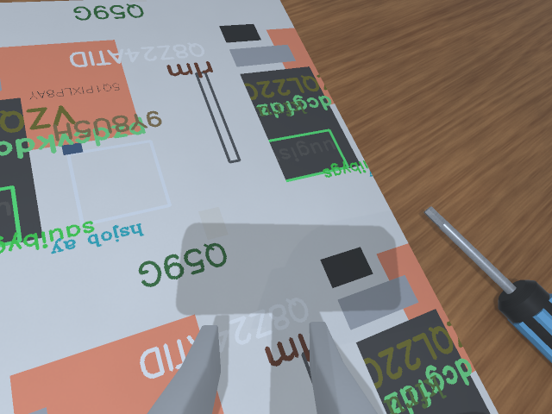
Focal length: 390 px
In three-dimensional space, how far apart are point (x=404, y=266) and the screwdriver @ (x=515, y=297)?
My estimate is 4.8 cm.

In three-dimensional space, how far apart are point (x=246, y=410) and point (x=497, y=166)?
My estimate is 19.2 cm.

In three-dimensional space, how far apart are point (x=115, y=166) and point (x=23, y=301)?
My estimate is 6.4 cm.

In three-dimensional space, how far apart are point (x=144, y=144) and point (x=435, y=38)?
My estimate is 21.5 cm.

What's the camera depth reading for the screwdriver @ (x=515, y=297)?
Somewhere near 16.9 cm.

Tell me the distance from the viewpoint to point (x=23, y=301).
That's 13.7 cm.

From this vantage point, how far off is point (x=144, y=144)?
The depth is 17.7 cm.

